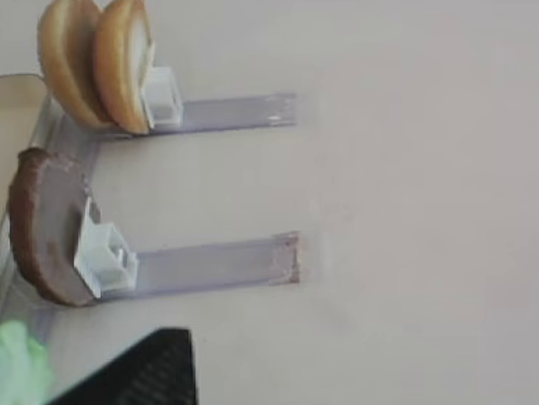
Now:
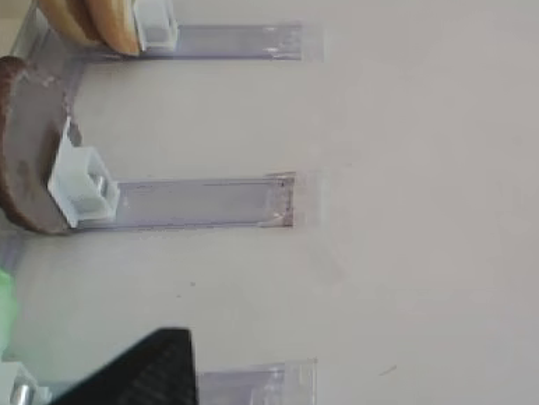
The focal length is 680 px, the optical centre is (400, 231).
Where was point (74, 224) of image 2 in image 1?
[99, 294]
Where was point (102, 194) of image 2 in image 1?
[123, 265]
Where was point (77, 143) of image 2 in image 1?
[97, 220]
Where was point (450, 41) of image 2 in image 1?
[435, 97]
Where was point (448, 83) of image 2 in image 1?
[436, 137]
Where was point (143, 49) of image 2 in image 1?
[151, 127]
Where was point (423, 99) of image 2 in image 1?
[413, 154]
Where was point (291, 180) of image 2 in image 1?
[295, 239]
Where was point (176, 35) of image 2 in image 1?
[181, 112]
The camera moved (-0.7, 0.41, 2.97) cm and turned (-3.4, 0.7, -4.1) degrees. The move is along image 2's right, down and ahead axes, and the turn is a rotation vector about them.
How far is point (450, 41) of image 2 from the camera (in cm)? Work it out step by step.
In image 1: (435, 97)
Lens distortion: small
With the camera's turn undone = (435, 97) rotated by (3.4, -0.7, 4.1) degrees = (438, 57)
Parallax in y = 57 - 41 = 16 px
Pixels from centre = 57 - 231 = -174 px
Depth = (focal length × move down - pixels from centre × move ahead) / parallax = (680 × 0.41 - (-174) × 2.97) / 16 = (278.8 - (-516.78)) / 16 = 795.58 / 16 = 49.7 cm
